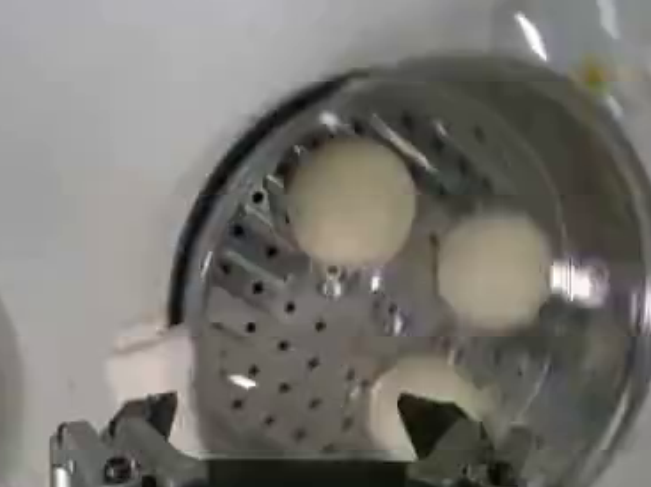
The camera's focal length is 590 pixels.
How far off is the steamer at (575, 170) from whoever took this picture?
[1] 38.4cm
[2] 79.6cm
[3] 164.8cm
1

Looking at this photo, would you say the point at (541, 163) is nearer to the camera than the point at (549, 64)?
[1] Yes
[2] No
1

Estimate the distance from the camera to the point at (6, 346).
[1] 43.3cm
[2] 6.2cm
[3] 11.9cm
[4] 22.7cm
1

